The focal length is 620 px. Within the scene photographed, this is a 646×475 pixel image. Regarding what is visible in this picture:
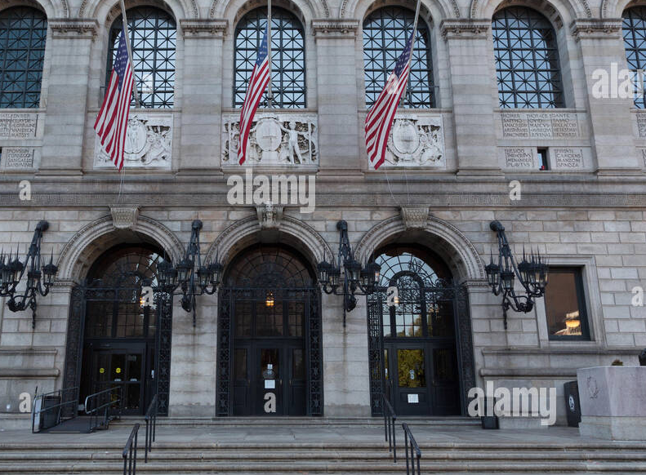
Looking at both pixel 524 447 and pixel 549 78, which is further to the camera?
pixel 549 78

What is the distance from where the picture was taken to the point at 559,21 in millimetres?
22129

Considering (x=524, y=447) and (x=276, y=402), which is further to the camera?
(x=276, y=402)

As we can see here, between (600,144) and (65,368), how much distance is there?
18032 mm

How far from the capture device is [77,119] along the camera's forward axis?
1928 cm

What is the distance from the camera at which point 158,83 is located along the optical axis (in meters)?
20.7

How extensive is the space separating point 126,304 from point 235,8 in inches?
421

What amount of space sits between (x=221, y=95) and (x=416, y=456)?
44.6 feet

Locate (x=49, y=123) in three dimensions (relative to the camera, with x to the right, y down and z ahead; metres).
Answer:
(-8.80, -3.66, 19.15)

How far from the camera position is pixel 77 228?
60.8 ft

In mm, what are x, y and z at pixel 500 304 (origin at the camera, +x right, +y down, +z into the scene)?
(5266, 1991, 19077)

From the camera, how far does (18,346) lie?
17.4 m

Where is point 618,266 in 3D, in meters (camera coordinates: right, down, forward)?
(8.95, 0.88, 19.68)

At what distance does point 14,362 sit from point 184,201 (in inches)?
269

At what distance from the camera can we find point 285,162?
19.7m

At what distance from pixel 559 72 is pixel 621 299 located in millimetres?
8139

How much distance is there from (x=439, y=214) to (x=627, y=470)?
9.28m

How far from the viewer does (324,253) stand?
18.7 meters

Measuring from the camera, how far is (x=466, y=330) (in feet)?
63.4

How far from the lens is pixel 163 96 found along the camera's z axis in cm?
2055

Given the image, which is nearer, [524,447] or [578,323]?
[524,447]
